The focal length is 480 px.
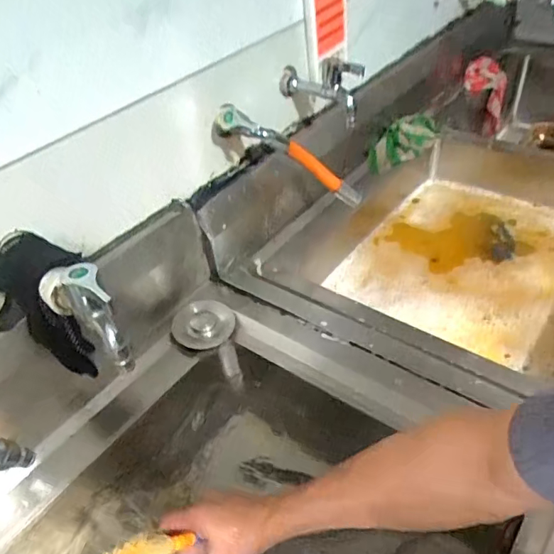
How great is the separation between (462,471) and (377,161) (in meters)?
0.688

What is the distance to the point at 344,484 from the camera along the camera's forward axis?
44.8 cm

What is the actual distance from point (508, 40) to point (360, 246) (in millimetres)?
770

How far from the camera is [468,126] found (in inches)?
48.57

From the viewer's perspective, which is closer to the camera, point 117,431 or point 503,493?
point 503,493

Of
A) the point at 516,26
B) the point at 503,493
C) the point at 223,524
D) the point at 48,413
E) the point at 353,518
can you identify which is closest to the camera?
the point at 503,493

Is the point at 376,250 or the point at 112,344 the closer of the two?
the point at 112,344

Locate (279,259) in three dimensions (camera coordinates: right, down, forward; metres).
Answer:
(0.004, -0.027, 0.778)

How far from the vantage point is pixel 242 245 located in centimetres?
75.6

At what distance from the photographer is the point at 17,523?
0.524 m

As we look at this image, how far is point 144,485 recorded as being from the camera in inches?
23.90

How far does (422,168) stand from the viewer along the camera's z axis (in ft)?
3.261

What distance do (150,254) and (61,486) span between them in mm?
300

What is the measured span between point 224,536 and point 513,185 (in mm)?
863

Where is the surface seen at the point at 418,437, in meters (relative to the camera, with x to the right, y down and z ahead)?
(0.120, 0.137, 0.401)

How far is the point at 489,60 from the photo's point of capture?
1204mm

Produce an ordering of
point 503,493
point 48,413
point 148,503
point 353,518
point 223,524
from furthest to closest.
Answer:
point 48,413, point 148,503, point 223,524, point 353,518, point 503,493

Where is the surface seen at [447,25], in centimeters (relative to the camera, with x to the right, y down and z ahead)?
(43.3, -63.5, 125.5)

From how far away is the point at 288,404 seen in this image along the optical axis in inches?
25.39

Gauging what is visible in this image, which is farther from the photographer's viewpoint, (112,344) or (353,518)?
(353,518)

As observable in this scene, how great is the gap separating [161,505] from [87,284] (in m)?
0.347

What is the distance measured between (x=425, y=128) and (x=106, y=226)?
686 millimetres

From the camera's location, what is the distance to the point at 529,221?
0.945 m
